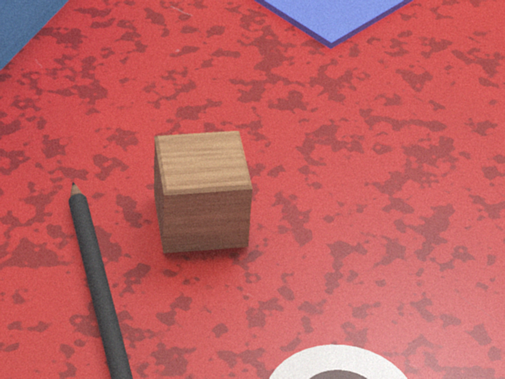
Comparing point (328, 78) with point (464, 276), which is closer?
point (464, 276)

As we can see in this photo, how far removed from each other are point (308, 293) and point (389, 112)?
4.84 inches

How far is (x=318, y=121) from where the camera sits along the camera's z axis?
65.5cm

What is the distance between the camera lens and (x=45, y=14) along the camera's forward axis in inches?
27.33

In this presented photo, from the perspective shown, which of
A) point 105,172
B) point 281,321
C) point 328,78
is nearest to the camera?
point 281,321

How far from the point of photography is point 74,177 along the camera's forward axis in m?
0.619

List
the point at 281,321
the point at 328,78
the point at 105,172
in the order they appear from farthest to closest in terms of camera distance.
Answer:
the point at 328,78, the point at 105,172, the point at 281,321

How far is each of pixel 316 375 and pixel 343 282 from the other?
6.8 cm

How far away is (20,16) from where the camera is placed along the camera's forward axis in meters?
0.671

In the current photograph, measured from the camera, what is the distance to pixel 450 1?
2.395 feet

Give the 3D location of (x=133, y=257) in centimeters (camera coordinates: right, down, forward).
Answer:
(-4.9, 2.8, 58.6)

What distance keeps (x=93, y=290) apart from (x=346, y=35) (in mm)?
210

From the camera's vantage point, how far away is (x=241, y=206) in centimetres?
57.5

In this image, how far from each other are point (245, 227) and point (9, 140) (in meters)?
0.122

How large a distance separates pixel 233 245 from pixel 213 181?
0.112 ft

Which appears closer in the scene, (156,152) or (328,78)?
(156,152)

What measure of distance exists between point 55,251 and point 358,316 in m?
0.127

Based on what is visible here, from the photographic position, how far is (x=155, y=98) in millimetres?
661

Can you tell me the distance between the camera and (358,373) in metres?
0.523

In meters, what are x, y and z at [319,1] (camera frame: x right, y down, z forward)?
(0.034, -0.095, 0.717)

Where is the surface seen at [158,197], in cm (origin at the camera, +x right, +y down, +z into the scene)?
(-3.9, 0.3, 58.7)

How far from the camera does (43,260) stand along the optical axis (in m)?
0.582
